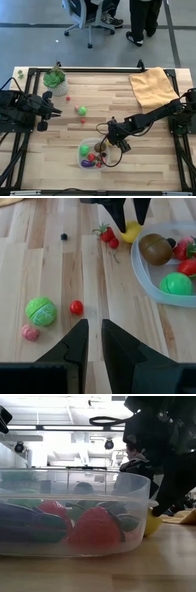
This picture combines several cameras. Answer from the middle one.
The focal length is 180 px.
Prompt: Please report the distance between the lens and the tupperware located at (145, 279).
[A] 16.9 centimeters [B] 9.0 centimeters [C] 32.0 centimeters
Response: C

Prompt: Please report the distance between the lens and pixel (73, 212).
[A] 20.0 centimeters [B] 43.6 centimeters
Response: B

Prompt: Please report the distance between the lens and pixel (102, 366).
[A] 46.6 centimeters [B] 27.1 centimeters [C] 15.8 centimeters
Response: B

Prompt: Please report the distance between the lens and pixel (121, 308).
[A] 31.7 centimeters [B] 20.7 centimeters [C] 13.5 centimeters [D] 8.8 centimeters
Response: A

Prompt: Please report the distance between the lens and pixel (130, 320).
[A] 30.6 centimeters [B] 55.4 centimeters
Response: A

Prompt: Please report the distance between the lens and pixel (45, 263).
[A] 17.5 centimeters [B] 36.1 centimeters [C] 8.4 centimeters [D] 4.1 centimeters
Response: B

